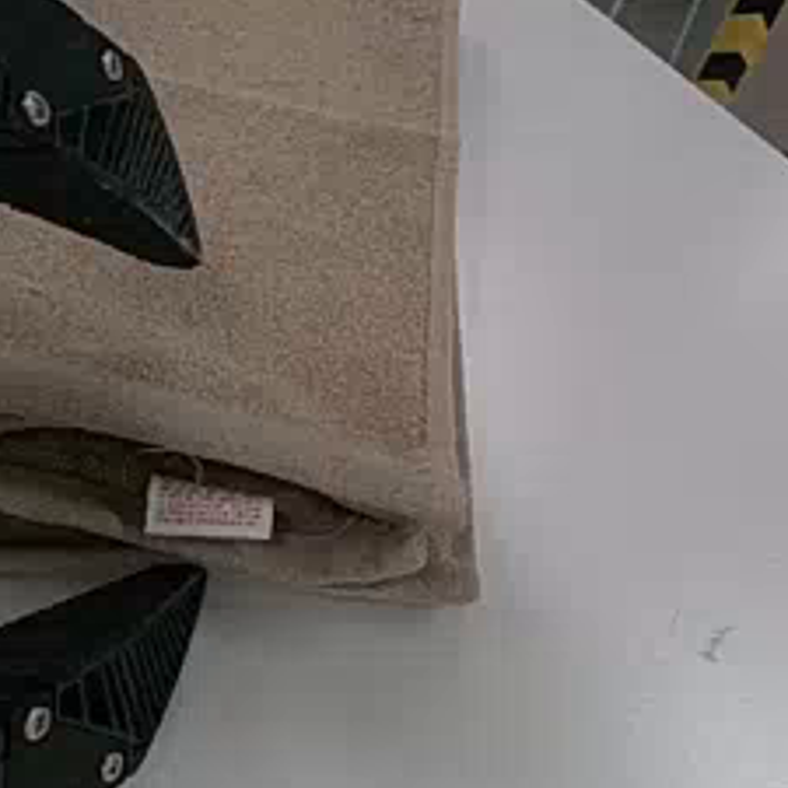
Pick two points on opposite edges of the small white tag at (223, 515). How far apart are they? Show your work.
Physical size: about 2.9 cm
Opposite edges: (149, 503), (270, 523)
Size in the image = sqrt((270 - 149)^2 + (523 - 503)^2) = 123 px
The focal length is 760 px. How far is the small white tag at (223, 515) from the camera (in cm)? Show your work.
Distance from the camera = focal length * physical size / size in the image = 760 * 2.9 / 123 = 17.9 cm
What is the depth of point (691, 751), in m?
0.203
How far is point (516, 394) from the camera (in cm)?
27.1
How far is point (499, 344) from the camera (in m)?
0.286
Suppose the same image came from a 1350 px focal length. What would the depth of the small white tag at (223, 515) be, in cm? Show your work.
Distance from the camera = focal length * physical size / size in the image = 1350 * 2.9 / 123 = 31.8 cm
